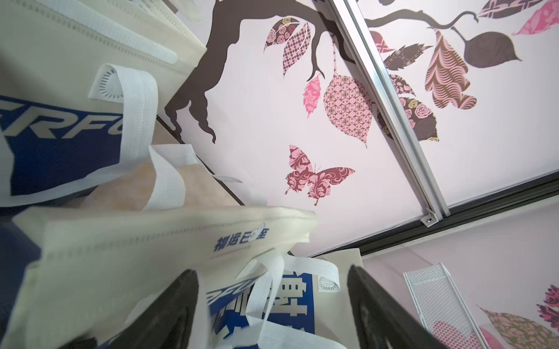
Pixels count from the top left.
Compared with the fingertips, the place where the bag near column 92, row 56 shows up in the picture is higher.
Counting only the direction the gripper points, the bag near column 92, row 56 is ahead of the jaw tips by 9.2 cm.
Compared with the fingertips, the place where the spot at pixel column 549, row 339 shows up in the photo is lower.
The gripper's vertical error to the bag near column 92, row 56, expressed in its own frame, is 9.2 cm up.
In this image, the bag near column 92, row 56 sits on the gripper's left.
